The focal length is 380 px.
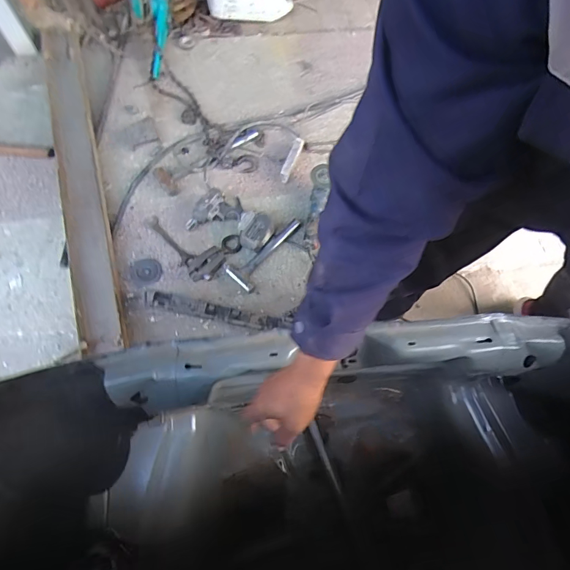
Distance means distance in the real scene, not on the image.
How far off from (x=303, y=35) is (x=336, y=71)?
0.220 metres

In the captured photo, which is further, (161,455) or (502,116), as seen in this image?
(161,455)

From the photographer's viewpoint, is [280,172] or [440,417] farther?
[280,172]

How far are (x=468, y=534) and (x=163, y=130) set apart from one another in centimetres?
155.8

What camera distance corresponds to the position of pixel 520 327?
0.721 m

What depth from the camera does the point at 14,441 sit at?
522 millimetres

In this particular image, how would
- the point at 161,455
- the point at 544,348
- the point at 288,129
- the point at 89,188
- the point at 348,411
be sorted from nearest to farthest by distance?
the point at 544,348
the point at 161,455
the point at 348,411
the point at 89,188
the point at 288,129

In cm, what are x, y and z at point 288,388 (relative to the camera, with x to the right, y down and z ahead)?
(0.5, 14.1, 52.4)

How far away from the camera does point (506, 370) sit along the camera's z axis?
74.1cm

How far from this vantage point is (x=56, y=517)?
72.3 cm

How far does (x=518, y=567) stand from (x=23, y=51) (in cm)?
241.2

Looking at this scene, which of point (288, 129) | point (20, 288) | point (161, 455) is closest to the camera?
point (161, 455)

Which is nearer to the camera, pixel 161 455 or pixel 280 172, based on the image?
pixel 161 455

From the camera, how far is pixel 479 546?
86.4 cm

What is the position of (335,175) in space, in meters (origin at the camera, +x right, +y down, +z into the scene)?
(0.046, -0.101, 0.352)

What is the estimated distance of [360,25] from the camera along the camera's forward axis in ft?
5.328

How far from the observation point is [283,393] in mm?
525

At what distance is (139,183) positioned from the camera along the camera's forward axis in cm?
136.4

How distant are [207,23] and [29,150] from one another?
35.18 inches

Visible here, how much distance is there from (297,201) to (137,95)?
0.757 metres

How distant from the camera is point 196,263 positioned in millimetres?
1221

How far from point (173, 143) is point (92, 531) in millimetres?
1218

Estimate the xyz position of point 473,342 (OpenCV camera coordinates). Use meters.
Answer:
(0.350, 0.107, 0.713)
